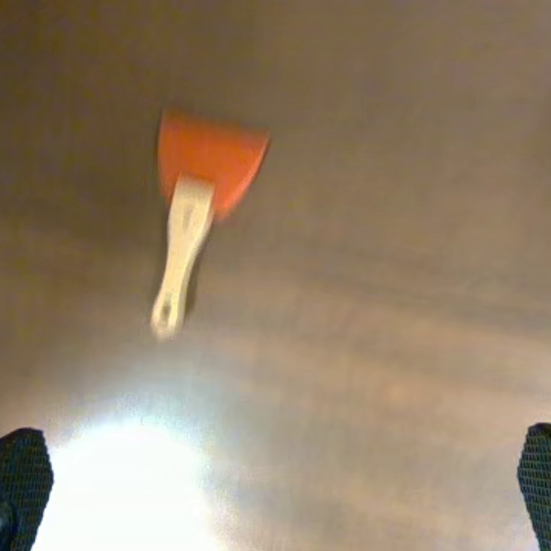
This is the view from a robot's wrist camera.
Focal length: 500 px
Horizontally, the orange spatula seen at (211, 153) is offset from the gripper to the left.
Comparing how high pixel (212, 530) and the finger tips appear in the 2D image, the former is lower.
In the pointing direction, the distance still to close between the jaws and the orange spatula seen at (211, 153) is 35.3 centimeters.
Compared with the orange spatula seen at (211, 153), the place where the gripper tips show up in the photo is lower.
